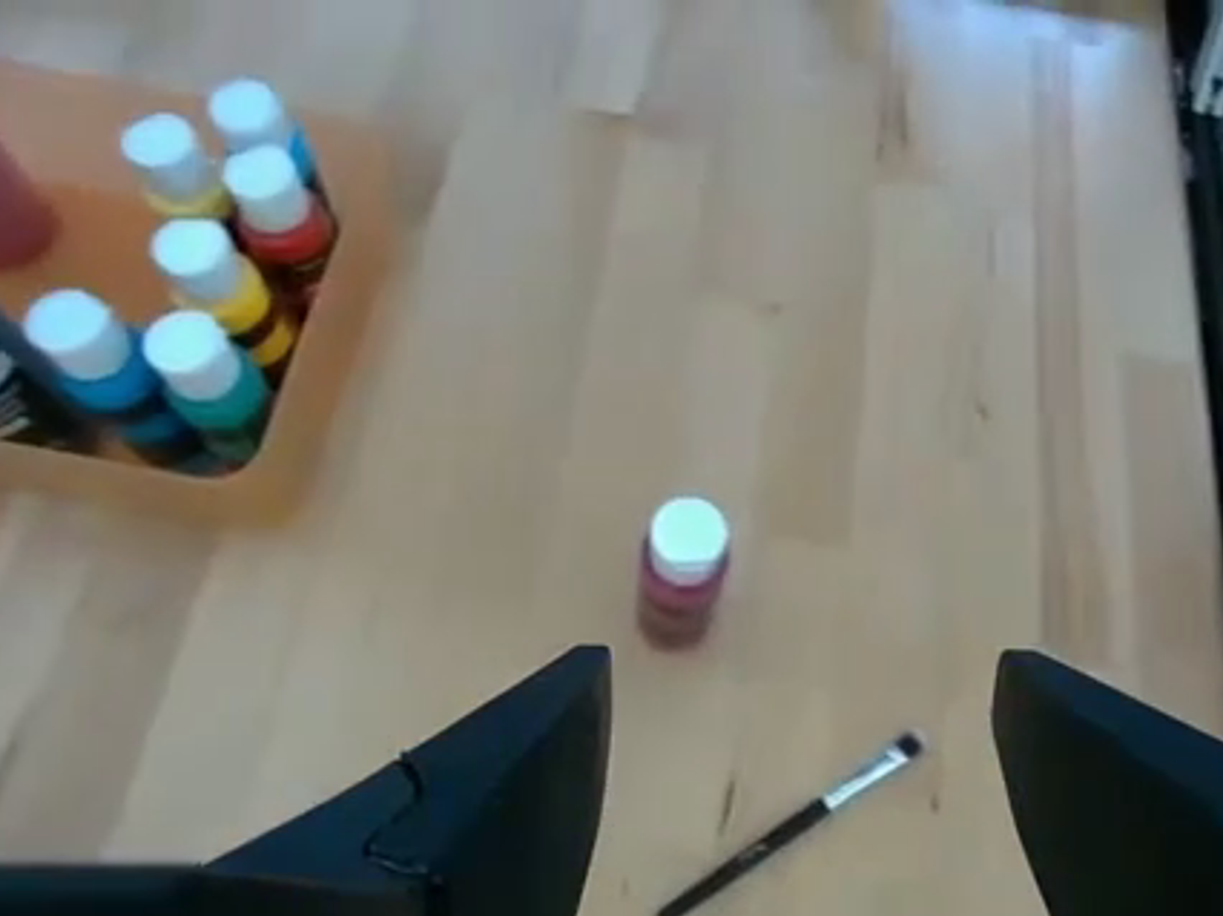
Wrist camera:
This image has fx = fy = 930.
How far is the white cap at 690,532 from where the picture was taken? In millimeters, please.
Depth: 327 mm.
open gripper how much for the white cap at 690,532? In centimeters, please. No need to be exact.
Around 3 cm, I'd say.
